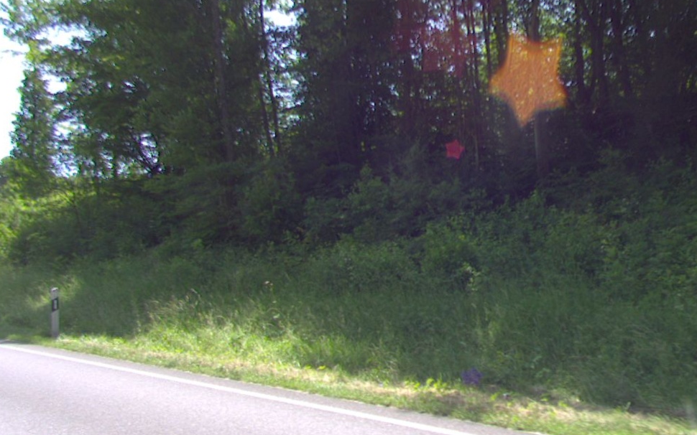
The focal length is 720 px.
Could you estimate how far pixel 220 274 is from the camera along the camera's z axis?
70.5 ft

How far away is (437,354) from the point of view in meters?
11.6

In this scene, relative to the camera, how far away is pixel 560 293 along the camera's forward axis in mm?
11709

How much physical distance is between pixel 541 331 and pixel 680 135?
16014mm

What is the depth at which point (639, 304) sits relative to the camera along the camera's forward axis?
1111cm

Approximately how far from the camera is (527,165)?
21.6 meters

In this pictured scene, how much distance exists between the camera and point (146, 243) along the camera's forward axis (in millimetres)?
36167

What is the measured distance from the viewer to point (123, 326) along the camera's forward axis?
19.0 m

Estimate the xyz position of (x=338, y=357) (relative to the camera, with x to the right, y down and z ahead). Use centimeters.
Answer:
(-15, 216, 1142)

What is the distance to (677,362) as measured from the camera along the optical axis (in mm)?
8955

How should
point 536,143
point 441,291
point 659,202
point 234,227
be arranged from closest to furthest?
point 441,291 < point 659,202 < point 536,143 < point 234,227

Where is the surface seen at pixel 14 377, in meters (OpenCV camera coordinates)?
(-4.59, 2.18, 10.68)

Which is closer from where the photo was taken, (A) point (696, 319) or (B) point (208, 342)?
(A) point (696, 319)

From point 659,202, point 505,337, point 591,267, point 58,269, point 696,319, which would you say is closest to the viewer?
point 696,319

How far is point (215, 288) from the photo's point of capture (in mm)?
20862

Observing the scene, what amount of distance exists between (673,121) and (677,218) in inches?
332

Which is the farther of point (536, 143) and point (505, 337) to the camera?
point (536, 143)

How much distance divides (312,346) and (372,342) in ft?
3.39

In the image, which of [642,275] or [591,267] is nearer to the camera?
[642,275]

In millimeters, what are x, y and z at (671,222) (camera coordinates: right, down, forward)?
(7099, 95, 14990)

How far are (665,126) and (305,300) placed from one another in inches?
534

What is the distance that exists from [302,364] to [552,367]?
4.22m

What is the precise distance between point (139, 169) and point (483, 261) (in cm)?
3703
